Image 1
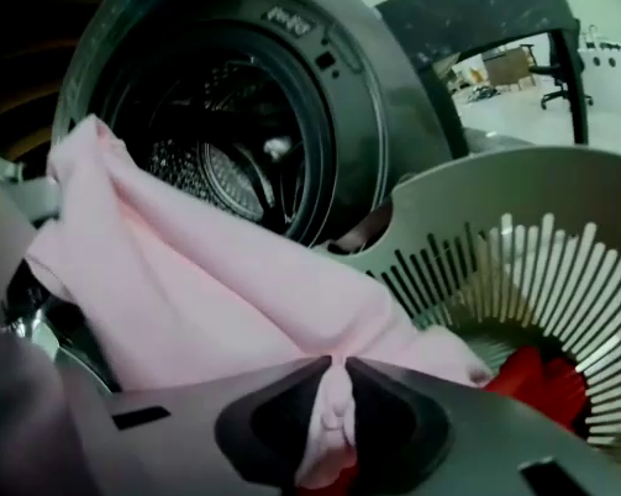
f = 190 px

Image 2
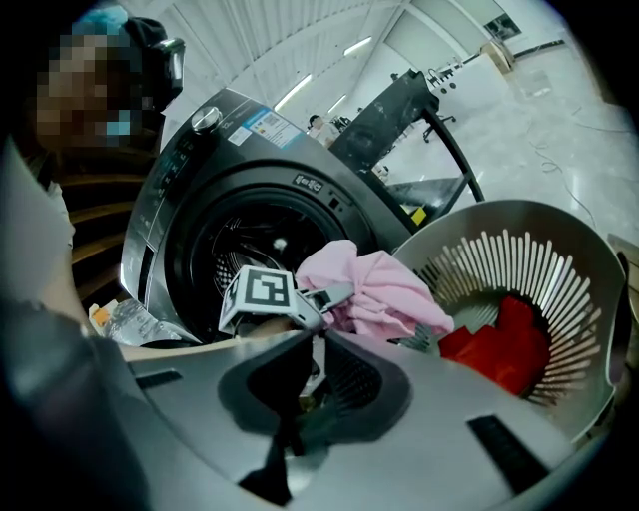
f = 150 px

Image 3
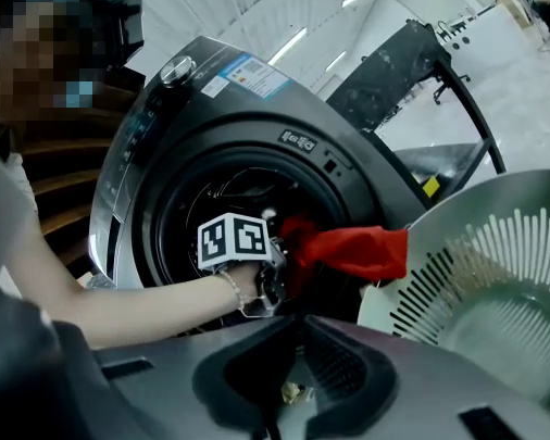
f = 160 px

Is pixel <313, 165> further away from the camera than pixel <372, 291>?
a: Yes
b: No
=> a
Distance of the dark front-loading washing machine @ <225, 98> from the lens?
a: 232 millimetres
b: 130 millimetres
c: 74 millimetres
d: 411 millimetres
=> a
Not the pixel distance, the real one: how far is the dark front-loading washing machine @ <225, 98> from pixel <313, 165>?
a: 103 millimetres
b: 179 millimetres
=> b
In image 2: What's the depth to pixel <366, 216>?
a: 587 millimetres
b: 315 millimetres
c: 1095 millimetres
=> b
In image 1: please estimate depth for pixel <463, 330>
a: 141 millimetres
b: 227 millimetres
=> b
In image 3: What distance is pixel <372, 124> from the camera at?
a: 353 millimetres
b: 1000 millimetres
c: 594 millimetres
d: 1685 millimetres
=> a
